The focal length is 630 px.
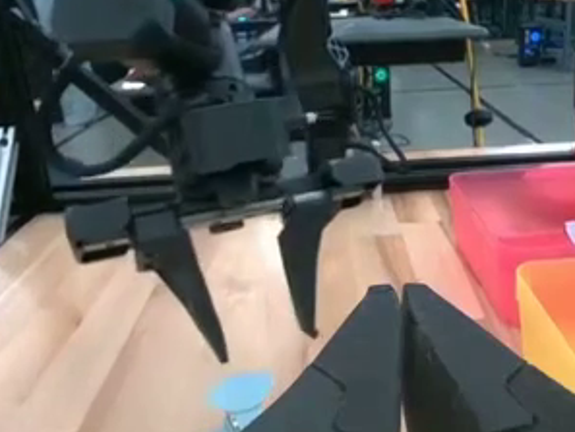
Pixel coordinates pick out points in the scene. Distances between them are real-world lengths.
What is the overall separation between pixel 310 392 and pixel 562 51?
20.310 ft

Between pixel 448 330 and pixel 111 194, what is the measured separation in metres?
0.74

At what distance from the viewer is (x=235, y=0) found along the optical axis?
383 millimetres

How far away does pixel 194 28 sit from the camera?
340 millimetres

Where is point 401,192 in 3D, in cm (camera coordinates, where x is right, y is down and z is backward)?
(13.8, -2.8, -74.7)

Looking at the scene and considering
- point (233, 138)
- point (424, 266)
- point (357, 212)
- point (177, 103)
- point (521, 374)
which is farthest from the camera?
point (357, 212)

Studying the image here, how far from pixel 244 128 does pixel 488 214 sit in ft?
1.22

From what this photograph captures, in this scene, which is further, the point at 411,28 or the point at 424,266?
the point at 411,28

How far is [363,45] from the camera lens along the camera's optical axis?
117.5 centimetres

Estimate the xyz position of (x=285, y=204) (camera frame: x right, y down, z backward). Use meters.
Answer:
(0.000, -0.007, -0.374)

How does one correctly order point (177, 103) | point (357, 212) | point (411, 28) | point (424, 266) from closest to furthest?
point (177, 103) < point (424, 266) < point (357, 212) < point (411, 28)

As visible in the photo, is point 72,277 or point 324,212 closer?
point 324,212

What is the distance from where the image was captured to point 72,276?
23.87 inches

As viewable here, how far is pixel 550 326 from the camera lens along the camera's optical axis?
326 mm

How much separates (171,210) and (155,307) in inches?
8.01

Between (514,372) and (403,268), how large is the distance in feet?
1.62

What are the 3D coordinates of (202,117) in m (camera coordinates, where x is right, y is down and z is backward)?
(-0.042, -0.049, -0.315)

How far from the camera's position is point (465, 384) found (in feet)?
0.23

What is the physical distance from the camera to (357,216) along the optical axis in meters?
0.69

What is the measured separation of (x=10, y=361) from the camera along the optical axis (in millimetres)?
473

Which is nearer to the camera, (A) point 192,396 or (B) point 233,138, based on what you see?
(B) point 233,138

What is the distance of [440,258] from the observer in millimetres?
571

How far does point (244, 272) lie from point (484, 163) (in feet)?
1.27
